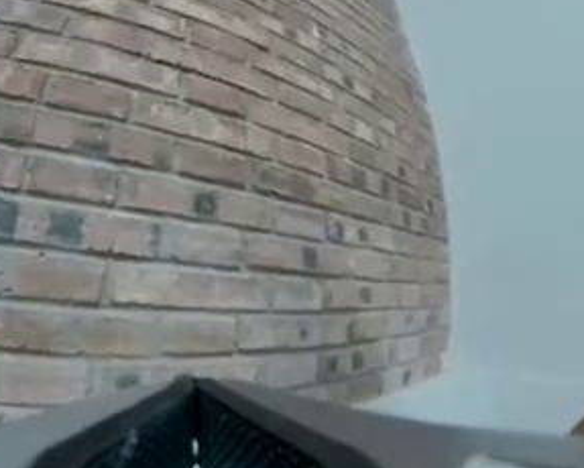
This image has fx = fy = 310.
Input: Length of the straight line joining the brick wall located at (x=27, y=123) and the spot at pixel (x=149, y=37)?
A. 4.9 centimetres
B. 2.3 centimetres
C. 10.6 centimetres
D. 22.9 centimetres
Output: D
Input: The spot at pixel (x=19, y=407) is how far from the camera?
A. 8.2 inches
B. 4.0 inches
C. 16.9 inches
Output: A
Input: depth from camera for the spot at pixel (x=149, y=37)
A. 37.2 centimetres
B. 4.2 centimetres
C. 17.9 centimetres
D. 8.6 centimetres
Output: A
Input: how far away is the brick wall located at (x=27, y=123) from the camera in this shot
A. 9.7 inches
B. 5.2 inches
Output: A
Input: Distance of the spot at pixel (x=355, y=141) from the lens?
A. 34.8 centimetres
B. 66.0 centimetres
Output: B
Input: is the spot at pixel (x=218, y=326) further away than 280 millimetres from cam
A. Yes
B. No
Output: A
